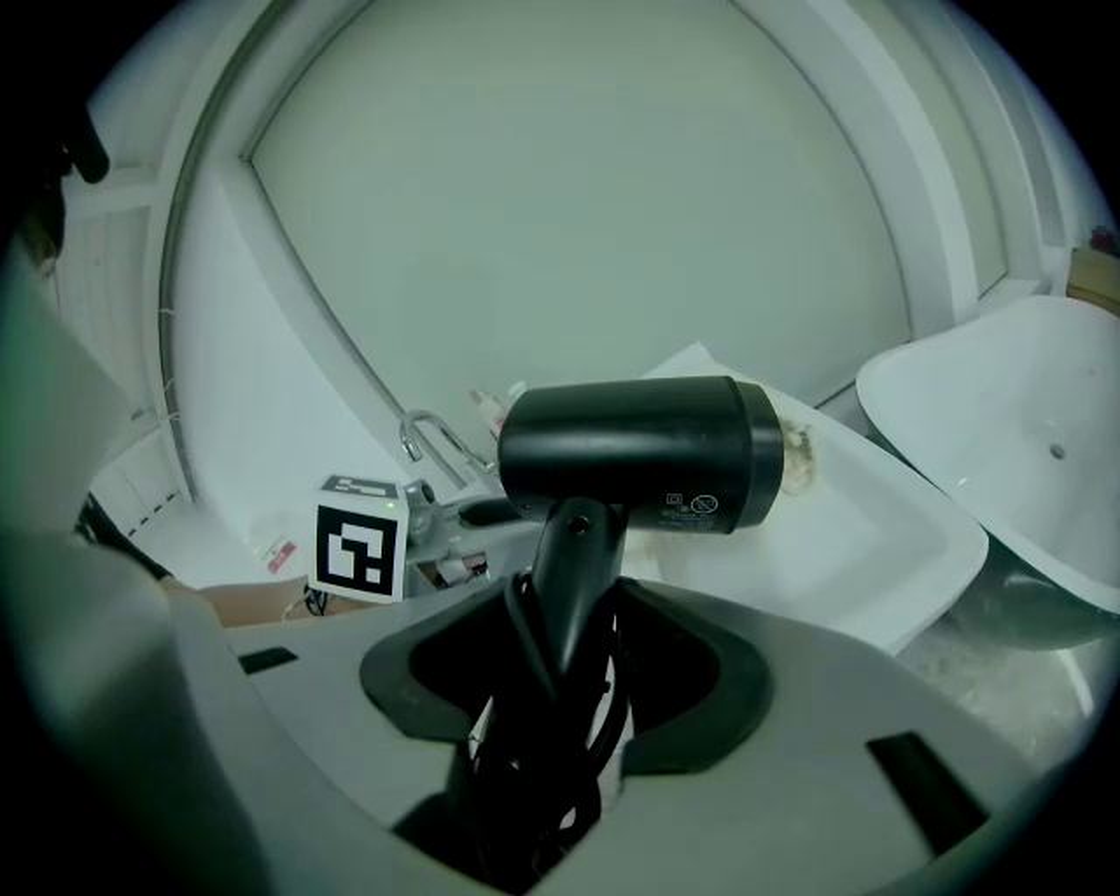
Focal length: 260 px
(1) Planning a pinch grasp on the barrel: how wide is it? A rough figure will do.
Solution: Somewhere near 0.06 metres.
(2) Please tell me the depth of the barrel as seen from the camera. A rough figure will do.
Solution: Looks like 0.10 metres.
